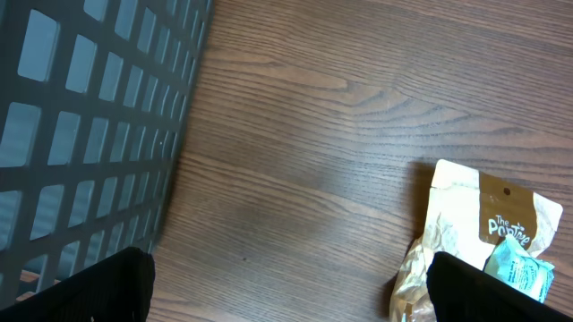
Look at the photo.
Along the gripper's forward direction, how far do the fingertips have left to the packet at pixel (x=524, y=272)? ~10.3 cm
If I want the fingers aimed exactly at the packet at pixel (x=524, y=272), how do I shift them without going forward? Right 19.6 cm, down 11.4 cm
